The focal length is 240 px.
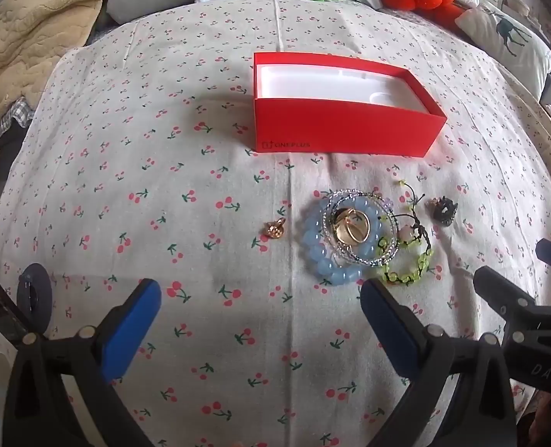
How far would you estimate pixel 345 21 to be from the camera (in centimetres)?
30.8

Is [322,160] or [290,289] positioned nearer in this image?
[290,289]

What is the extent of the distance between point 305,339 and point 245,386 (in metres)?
0.047

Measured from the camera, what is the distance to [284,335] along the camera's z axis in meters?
0.134

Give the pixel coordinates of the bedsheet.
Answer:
(152, 203)

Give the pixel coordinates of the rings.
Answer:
(354, 224)

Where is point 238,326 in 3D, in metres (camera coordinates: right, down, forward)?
(-0.022, 0.064, 0.136)

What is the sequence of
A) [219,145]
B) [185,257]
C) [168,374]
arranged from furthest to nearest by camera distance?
[219,145] > [185,257] > [168,374]

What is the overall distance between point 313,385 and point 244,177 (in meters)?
0.160

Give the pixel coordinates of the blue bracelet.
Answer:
[327,257]

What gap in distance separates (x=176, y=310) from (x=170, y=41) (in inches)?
16.98

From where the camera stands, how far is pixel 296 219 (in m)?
0.174

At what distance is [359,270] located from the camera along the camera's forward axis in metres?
0.157

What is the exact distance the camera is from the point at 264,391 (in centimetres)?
11.8

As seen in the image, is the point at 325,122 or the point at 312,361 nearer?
the point at 312,361

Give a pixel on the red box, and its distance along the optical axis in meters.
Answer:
(346,131), 0.181 meters

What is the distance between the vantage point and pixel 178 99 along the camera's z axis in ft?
0.755

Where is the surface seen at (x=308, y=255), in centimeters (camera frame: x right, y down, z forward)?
(2.3, 2.2, 16.1)

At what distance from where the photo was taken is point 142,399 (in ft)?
0.354

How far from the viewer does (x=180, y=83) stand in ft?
0.817

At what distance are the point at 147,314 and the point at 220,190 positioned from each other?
116 millimetres
